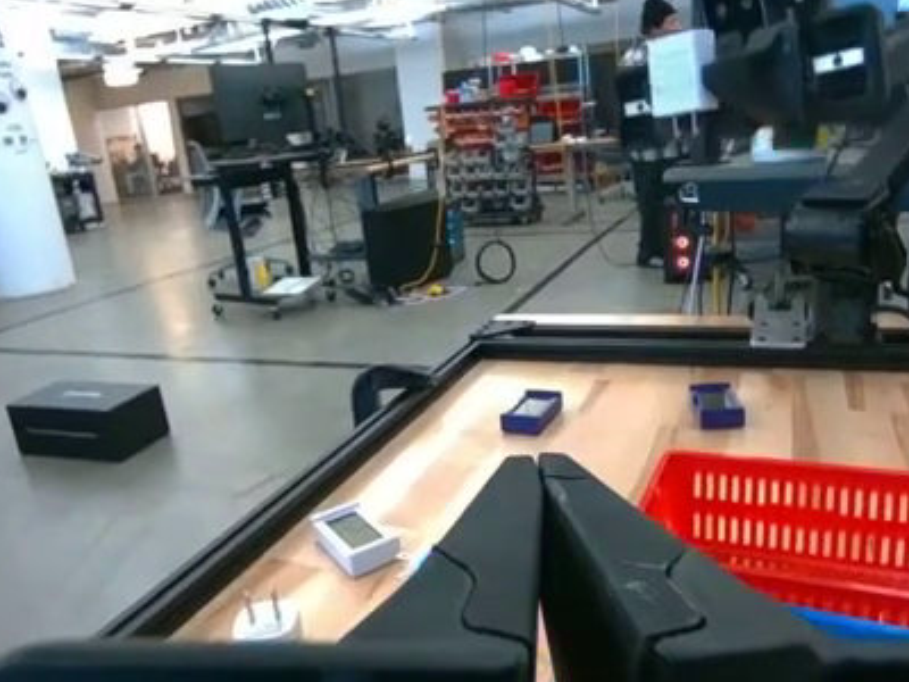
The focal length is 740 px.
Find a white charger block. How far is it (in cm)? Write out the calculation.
Position in the image: (682, 51)
Edge pixels: (679, 33), (685, 112)
Apparent span = √((685 − 679)² + (112 − 33)²) = 79 px
Actual span ≈ 4.8 cm
Distance = focal length × actual span / apparent span = 740 × 4.8 / 79 = 45.0 cm
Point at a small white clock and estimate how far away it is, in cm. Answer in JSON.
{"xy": [355, 542], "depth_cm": 45.3}
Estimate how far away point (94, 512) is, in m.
2.312
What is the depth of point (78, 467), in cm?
266.7
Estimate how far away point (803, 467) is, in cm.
39.8
